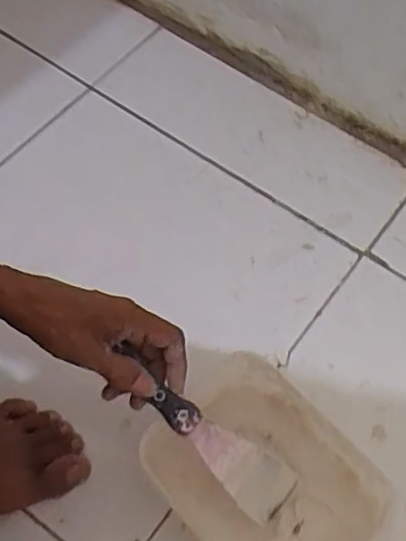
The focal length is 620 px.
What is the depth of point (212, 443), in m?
0.504
